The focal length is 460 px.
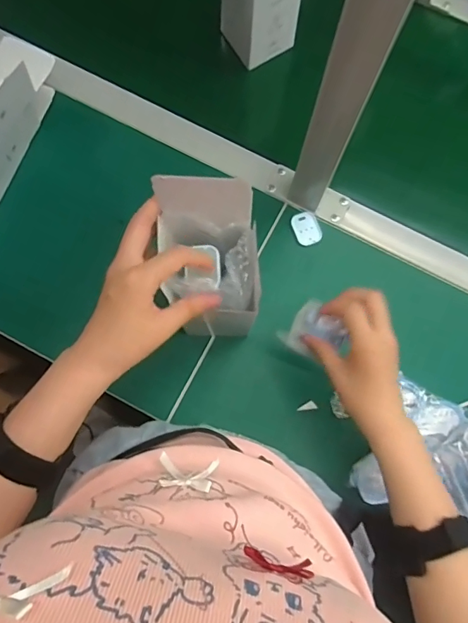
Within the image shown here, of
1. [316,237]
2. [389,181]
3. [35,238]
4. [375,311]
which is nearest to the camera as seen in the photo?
[375,311]

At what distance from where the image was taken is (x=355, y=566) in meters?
0.310

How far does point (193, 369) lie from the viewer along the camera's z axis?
1.728ft

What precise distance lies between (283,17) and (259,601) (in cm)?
59.0

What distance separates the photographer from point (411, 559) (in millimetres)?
356

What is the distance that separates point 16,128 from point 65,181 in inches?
3.52

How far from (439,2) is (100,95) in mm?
465

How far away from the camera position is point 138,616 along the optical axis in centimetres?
17.5

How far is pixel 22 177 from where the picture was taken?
1.892ft

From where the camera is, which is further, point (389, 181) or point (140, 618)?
point (389, 181)

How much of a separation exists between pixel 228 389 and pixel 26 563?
355 millimetres

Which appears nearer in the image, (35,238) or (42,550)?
(42,550)

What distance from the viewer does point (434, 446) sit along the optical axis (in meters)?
0.467

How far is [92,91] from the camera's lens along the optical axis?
566 millimetres

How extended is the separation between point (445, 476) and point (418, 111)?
65.7 cm

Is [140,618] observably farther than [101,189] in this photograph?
No

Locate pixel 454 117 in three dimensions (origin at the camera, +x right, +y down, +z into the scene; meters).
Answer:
(0.400, -0.352, 0.834)

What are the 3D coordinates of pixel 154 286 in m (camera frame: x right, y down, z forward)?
(-0.057, -0.018, 0.329)

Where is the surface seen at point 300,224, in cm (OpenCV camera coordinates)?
(8.0, -10.5, 55.7)

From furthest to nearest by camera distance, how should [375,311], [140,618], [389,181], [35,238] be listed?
[389,181]
[35,238]
[375,311]
[140,618]

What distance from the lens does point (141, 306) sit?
330 millimetres

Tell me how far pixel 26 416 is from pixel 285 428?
0.281 metres

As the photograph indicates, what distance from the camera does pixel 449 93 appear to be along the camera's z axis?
0.803 m
